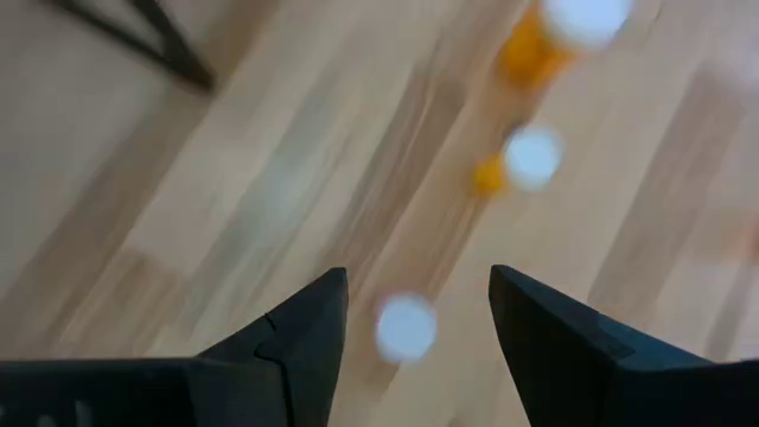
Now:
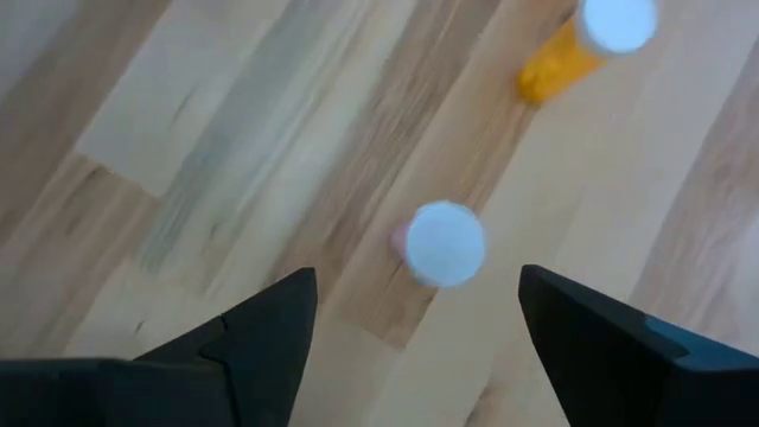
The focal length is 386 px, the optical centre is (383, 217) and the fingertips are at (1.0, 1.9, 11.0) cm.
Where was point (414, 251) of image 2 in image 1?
[384, 331]
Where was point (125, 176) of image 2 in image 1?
[164, 262]
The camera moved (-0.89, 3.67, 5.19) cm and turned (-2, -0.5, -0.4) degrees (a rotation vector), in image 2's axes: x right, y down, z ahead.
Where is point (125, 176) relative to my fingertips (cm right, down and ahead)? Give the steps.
In image 1: (164, 262)
Lens distortion: small
Without the rotation = (164, 262) rotated by (2, 0.5, 0.4) degrees = (169, 247)
Shift in y = 247 − 176 = 71 px
Pixels from centre = 247 − 217 = 30 px
Depth = (focal length × move down − pixels from centre × move ahead) / shift = (386 × 3.67 − 30 × 5.19) / 71 = (1416.62 − 155.7) / 71 = 1260.92 / 71 = 17.8 cm
Right of the camera ≈ -12.1 cm
Down from the camera ≈ -1.9 cm
Offset = (right, down, depth) − fingertips = (-12.1, -1.9, 17.8) − (1.0, 1.9, 11.0) = (-13.1, -3.8, 6.8) cm
Between the fingers? no
